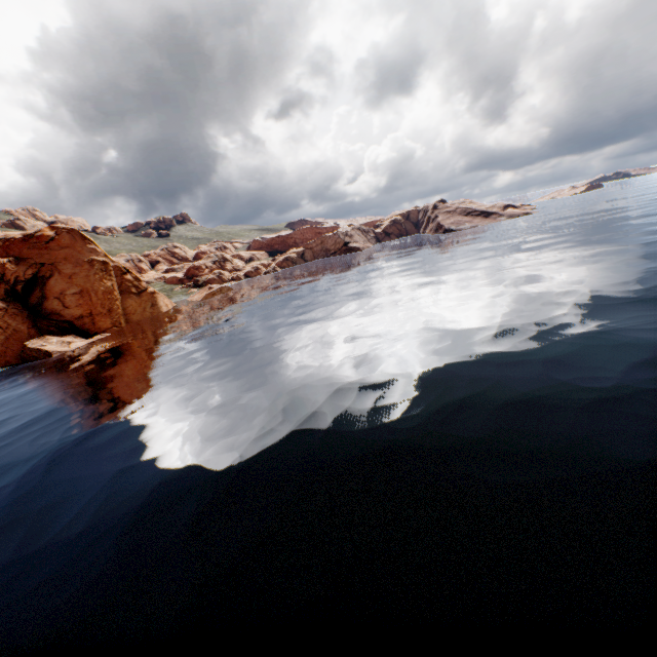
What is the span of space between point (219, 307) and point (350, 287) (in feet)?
80.0

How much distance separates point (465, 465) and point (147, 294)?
68826 millimetres

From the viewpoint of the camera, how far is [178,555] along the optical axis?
10094 mm

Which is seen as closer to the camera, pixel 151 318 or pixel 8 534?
pixel 8 534

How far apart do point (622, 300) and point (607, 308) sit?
1812 mm

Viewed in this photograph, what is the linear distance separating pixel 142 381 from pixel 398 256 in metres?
57.8

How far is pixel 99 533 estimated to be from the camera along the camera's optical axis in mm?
11742

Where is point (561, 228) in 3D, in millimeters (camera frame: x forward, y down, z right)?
(58531, -17834, 41429)

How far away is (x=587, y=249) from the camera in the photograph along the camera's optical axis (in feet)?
124

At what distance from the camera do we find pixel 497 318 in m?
23.3

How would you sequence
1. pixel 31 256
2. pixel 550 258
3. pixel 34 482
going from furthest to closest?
pixel 31 256, pixel 550 258, pixel 34 482

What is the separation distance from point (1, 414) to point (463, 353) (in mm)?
36147

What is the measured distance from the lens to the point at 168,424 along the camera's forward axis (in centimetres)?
1870

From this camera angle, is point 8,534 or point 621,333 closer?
point 8,534

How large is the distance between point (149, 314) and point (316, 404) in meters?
60.1

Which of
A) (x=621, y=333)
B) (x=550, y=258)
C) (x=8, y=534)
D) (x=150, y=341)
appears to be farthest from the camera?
(x=150, y=341)

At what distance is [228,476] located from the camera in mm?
13078

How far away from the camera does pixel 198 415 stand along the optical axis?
18984mm

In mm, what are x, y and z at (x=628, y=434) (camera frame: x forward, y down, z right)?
(10789, 3490, 9862)

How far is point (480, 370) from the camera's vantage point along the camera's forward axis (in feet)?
55.5

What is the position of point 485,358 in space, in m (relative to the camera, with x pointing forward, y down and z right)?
(17.97, 1.66, 8.56)

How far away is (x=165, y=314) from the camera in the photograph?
63.2 m

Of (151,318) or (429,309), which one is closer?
(429,309)
